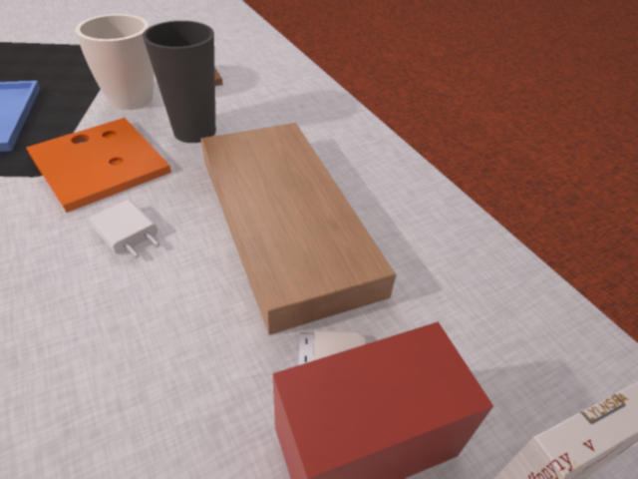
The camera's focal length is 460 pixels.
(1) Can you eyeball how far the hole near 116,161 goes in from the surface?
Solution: ~4 mm
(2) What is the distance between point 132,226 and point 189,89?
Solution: ~154 mm
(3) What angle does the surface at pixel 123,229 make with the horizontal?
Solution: ~0°
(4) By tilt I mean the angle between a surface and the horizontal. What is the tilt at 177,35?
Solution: ~84°
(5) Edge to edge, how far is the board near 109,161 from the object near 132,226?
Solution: ~30 mm
